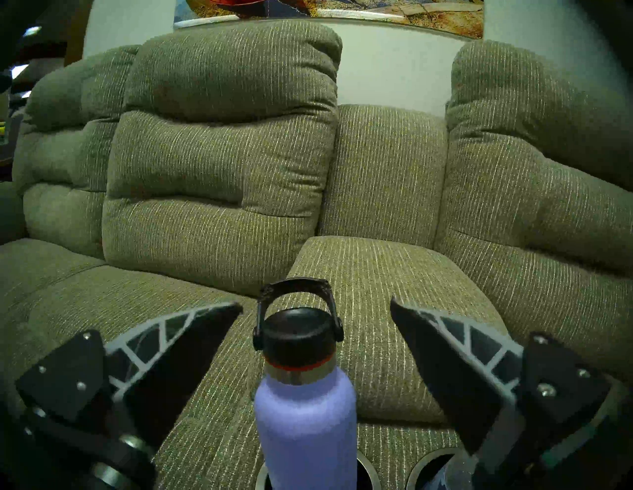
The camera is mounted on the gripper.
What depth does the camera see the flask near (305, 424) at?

Its depth is about 132 millimeters.

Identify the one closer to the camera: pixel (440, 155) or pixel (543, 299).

It looks like pixel (543, 299) is nearer.

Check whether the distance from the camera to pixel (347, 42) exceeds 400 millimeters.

Yes.

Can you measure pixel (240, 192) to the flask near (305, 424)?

Approximately 474 millimeters.

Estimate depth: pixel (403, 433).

The camera is 219 millimeters from pixel (403, 433).

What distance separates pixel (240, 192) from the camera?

About 524 millimeters from the camera.

